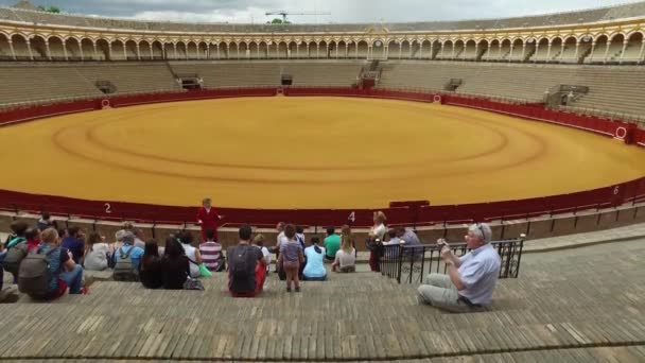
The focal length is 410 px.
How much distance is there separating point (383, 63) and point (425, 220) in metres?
57.4

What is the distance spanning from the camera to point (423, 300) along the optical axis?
534 cm

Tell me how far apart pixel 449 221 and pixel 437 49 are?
203 ft

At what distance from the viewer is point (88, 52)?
191ft

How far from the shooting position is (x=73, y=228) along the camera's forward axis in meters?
8.47

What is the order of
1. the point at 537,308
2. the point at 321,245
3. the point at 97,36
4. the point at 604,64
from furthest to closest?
the point at 97,36
the point at 604,64
the point at 321,245
the point at 537,308

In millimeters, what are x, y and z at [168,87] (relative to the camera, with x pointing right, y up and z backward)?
(-20291, 12342, -54125)

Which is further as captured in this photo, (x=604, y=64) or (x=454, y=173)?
(x=604, y=64)

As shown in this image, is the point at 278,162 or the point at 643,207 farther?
the point at 278,162

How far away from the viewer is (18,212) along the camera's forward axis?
43.1 ft

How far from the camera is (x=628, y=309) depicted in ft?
16.1

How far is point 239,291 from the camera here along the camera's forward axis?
20.3 ft

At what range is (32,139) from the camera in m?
25.7

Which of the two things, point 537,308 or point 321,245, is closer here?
point 537,308

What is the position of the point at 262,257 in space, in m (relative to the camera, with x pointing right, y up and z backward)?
(-0.94, -1.19, -6.44)

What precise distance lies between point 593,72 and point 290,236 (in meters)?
45.3

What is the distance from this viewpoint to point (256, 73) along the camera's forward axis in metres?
62.3

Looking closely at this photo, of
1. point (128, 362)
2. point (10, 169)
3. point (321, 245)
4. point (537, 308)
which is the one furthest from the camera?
point (10, 169)

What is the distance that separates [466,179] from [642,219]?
628 cm

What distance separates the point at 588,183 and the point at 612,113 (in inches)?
819

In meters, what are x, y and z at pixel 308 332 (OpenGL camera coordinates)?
(-0.14, -1.46, -3.97)

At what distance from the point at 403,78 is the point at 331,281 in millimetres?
54899

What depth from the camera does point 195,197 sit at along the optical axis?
1573 cm
